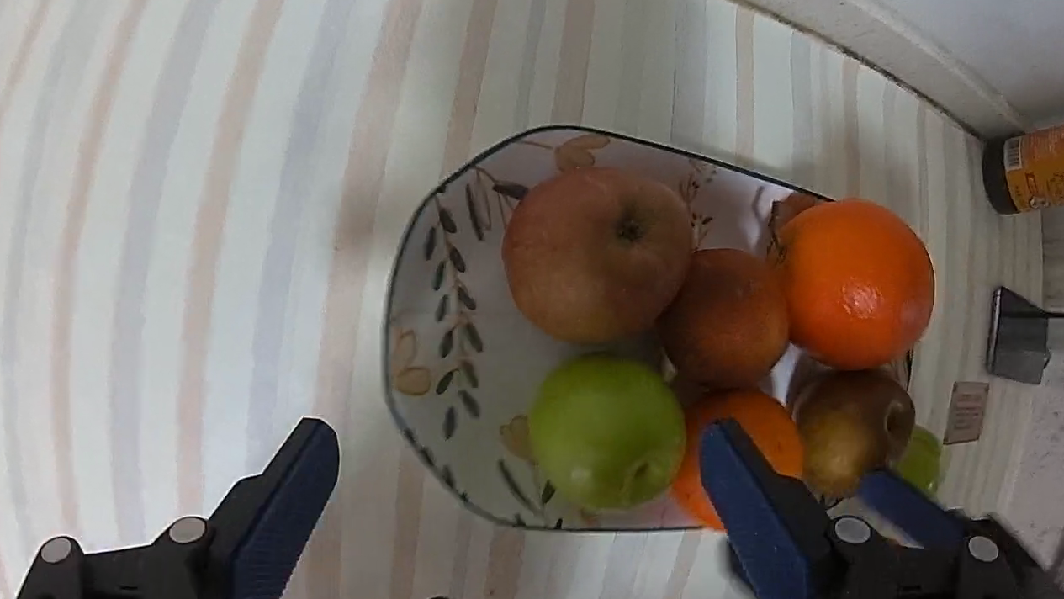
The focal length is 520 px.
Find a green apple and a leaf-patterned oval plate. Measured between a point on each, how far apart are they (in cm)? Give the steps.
Green apple: at (607, 423), depth ~ 16.0 cm
Leaf-patterned oval plate: at (468, 363), depth ~ 20.0 cm
Offset across the image ~ 5.0 cm
Depth offset = 20.0 - 16.0 = 4.0 cm
Distance = sqrt(offset across the image**2 + depth offset**2) = sqrt(5.0**2 + 4.0**2) = 6.4 cm
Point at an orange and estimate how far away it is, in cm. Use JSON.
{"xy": [855, 272], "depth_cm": 16.8}
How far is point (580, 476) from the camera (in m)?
0.157
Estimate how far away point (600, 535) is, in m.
0.220
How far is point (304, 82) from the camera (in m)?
0.199
